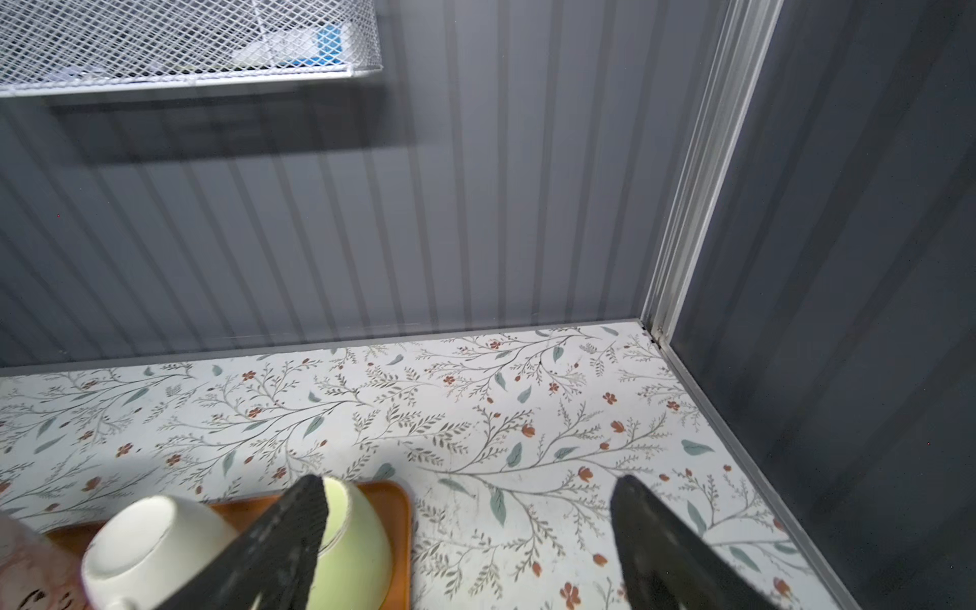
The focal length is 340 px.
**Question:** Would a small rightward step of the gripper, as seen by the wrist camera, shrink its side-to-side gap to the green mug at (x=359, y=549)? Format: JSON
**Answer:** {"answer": "no"}

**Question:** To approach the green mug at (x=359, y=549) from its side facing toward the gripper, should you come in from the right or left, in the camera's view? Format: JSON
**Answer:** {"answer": "right"}

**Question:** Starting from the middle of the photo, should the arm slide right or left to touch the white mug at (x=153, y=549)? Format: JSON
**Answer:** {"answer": "left"}

